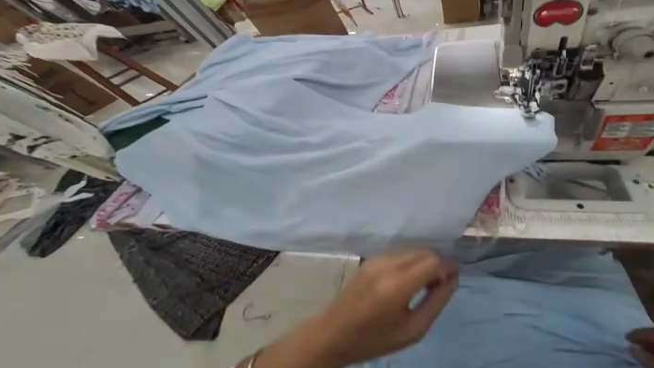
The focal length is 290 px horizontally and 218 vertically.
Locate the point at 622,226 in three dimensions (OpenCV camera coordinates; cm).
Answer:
(27.7, 6.2, 23.9)

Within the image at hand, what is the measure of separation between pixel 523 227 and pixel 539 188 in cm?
7.4

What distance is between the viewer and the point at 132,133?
57.9 centimetres

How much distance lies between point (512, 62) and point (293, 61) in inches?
14.28

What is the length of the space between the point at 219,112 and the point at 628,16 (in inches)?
19.46

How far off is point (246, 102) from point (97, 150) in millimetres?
223

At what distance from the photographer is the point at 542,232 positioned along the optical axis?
0.271 m

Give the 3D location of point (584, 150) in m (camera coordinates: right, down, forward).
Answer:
(0.260, -0.036, 0.244)

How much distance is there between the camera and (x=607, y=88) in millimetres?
173

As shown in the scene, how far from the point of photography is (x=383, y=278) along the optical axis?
0.256 metres

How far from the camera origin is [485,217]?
0.286m

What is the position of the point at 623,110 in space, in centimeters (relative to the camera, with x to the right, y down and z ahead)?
(25.1, -7.5, 18.5)

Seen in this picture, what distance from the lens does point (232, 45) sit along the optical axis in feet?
1.881

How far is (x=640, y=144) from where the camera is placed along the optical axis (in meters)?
0.213

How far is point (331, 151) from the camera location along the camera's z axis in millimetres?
385

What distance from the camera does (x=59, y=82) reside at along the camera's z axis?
7.197ft
